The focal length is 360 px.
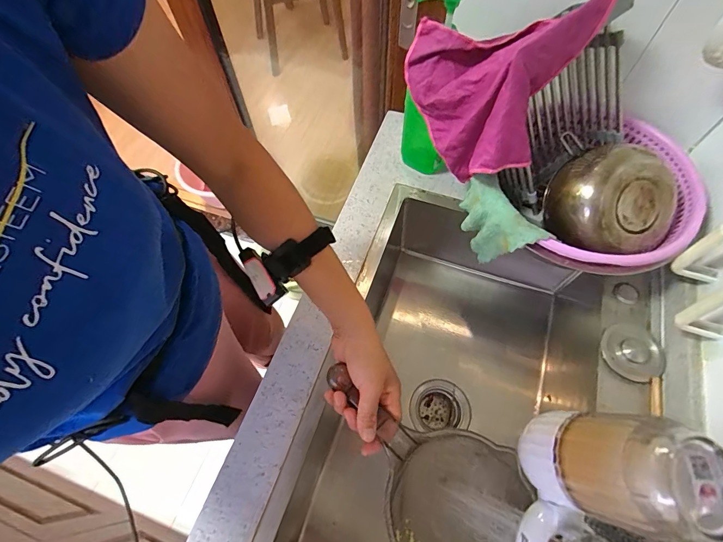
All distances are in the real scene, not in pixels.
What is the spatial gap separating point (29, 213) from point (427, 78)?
0.506 m

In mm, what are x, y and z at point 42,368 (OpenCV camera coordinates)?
(-184, 56, 210)

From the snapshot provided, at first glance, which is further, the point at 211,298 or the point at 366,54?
the point at 366,54

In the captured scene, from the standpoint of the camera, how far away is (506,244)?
53.4 centimetres

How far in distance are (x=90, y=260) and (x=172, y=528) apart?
1.248 metres

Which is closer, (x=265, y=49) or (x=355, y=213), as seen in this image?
(x=355, y=213)

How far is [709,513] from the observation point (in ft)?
0.535

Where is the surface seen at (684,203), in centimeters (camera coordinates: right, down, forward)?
(48.3, -10.1, 54.4)

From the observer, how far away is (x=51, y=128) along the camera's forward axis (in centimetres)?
19.7

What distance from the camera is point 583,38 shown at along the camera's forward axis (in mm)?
453

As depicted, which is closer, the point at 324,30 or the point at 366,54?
the point at 366,54

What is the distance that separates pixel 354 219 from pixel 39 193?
484 mm

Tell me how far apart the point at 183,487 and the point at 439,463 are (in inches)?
43.76

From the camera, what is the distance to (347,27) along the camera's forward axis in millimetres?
1699

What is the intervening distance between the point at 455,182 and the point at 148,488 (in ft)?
4.343

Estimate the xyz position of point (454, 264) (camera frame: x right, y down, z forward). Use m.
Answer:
(0.199, -0.013, 0.781)

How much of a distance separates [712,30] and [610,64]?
0.109 metres

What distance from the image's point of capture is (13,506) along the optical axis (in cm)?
86.0

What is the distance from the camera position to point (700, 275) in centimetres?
50.6

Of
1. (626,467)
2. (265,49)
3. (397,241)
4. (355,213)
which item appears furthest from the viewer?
(265,49)

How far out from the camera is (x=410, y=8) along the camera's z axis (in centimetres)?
64.7

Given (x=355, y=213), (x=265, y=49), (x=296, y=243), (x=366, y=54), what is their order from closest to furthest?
1. (x=296, y=243)
2. (x=355, y=213)
3. (x=366, y=54)
4. (x=265, y=49)

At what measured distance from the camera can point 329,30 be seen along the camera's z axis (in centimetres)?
206.0
